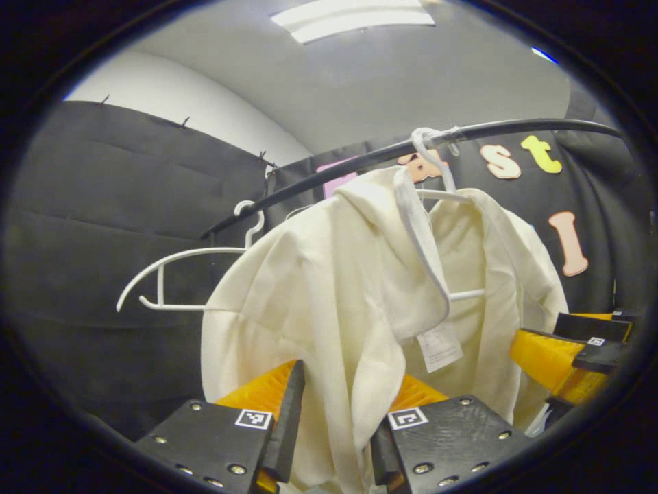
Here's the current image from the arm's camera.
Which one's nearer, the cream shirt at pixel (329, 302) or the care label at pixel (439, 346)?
That's the cream shirt.

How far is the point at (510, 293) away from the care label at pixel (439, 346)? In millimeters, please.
About 93 mm, straight-line.

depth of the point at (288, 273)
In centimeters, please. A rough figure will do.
Estimated at 13 cm.

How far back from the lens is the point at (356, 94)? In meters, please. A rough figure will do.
About 1.93 m.

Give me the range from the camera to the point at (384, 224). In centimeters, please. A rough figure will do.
Its depth is about 13 cm.

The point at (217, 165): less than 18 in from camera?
No.

